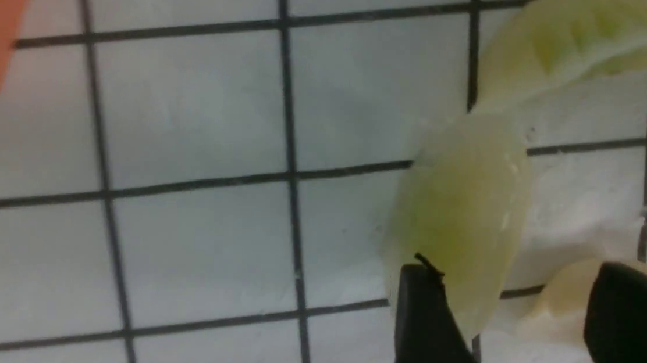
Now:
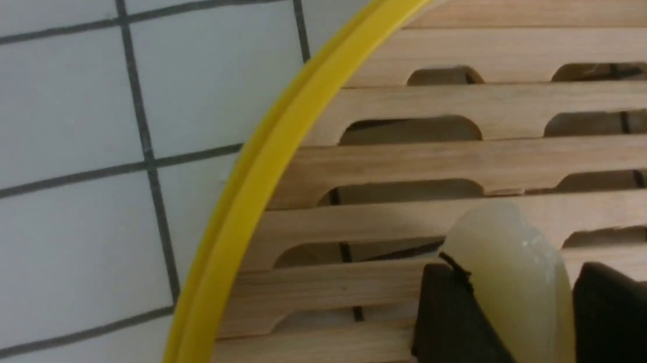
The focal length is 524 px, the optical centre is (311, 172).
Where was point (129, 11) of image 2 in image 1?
out of view
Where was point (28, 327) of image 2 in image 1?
out of view
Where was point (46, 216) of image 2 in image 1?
out of view
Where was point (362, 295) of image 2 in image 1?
out of view
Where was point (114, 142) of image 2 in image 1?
out of view
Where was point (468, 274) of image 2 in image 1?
on the gripper
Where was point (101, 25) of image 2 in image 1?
out of view
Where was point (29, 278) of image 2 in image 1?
out of view
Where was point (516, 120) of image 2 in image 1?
out of view
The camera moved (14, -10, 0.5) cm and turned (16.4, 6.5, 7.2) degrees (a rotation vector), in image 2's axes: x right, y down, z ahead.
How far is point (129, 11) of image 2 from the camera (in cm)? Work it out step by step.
Match in image 1: out of view, so can't triangulate
Depth ≈ 15.3 cm
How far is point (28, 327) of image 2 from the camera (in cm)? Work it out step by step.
Match in image 1: out of view, so can't triangulate
Depth ≈ 14.3 cm
